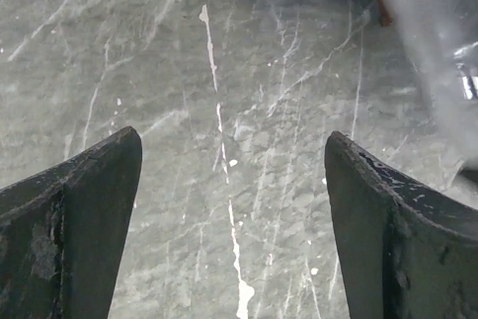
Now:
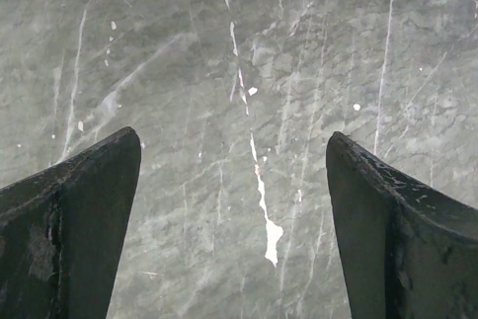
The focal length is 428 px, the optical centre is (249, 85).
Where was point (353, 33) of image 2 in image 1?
[323, 116]
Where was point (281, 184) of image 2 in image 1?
[255, 247]
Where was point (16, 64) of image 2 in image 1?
[35, 130]
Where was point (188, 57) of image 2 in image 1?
[179, 131]
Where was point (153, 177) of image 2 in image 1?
[142, 234]
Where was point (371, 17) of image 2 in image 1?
[340, 103]
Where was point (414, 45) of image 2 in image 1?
[377, 129]
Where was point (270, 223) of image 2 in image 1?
[242, 283]
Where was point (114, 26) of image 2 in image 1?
[119, 102]
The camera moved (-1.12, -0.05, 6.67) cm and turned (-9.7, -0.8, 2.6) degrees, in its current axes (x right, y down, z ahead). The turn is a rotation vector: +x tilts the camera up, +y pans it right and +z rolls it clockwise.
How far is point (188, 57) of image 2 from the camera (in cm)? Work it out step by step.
Same point in image 1: (179, 131)
Lens distortion: small
Corrected for the turn = (179, 131) rotated by (9.7, 0.8, -2.6) degrees = (186, 61)
Parallax in y = 61 - 57 = 4 px, too small to triangulate
Estimated depth ≈ 36.0 cm
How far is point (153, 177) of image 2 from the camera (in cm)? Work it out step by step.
Same point in image 1: (142, 234)
Lens distortion: small
Corrected for the turn = (142, 234) rotated by (9.7, 0.8, -2.6) degrees = (158, 161)
Parallax in y = 161 - 177 = -16 px
Pixels from centre = 161 - 85 = 76 px
Depth = (focal length * move down - pixels from centre * move ahead) / parallax = (428 * (-0.05) - 76 * 6.67) / (-16) = (-21.4 - 506.92) / (-16) = -528.32 / (-16) = 33.0 cm
